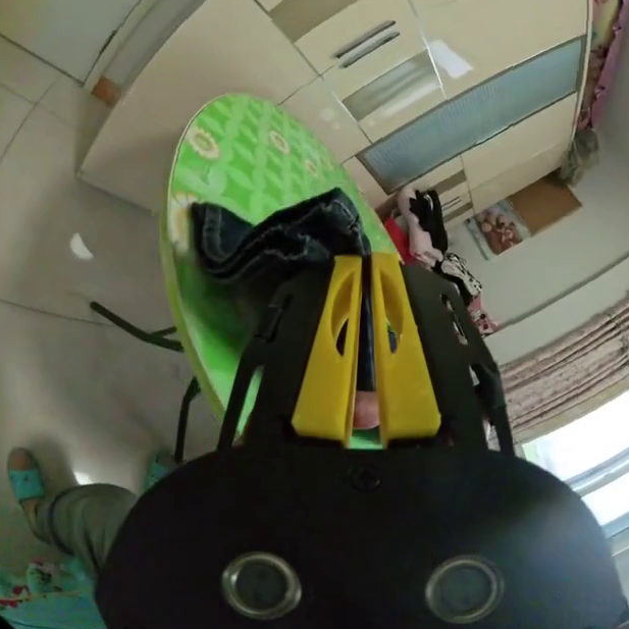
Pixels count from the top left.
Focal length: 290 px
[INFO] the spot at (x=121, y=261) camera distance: 1001 millimeters.
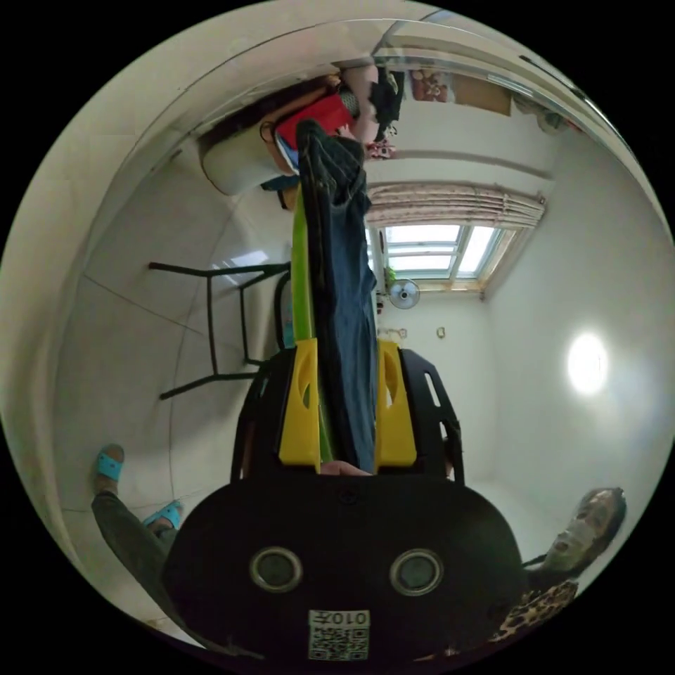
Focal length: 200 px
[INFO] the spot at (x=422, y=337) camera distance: 3728 millimeters.
